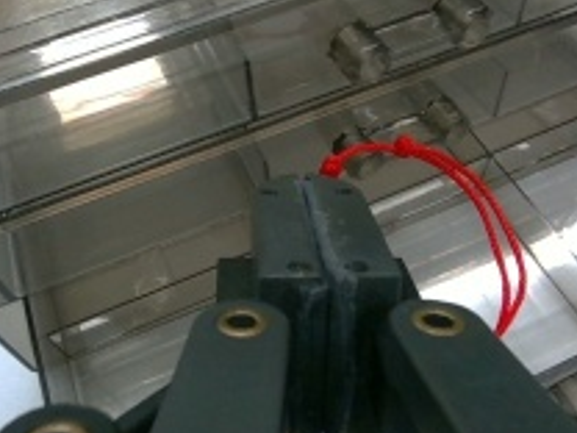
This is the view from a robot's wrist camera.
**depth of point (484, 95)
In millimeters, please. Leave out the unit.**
169

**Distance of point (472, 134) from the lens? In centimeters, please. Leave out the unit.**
22.0

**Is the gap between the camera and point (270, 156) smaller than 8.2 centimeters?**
No

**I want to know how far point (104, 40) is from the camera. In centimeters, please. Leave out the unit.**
11.2

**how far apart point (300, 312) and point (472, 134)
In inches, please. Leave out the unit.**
6.3

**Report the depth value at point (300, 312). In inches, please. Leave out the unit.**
3.2

